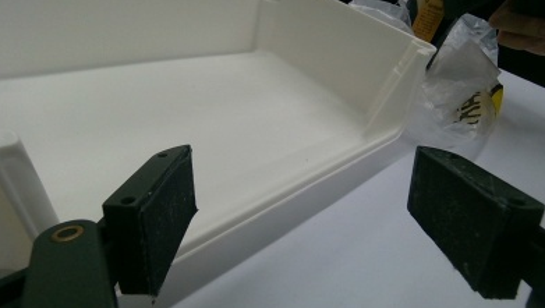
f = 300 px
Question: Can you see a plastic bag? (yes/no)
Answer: Yes.

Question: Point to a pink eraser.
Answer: Not in the image.

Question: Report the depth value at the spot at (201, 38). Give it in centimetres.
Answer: Approximately 29.7 centimetres.

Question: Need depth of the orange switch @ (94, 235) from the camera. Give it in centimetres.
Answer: Not in this picture.

